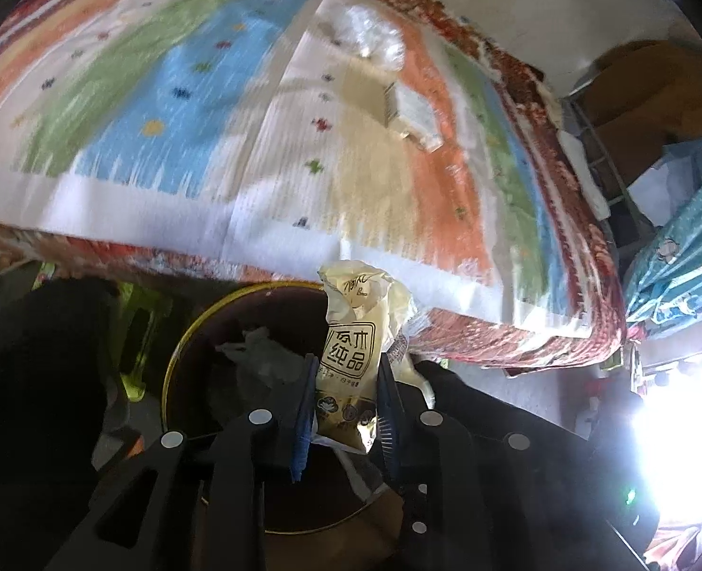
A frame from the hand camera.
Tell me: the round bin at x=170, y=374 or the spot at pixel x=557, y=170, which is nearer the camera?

the round bin at x=170, y=374

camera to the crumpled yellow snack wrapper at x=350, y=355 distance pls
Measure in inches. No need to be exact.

about 4 inches

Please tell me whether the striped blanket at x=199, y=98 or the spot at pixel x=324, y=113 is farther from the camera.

the spot at pixel x=324, y=113

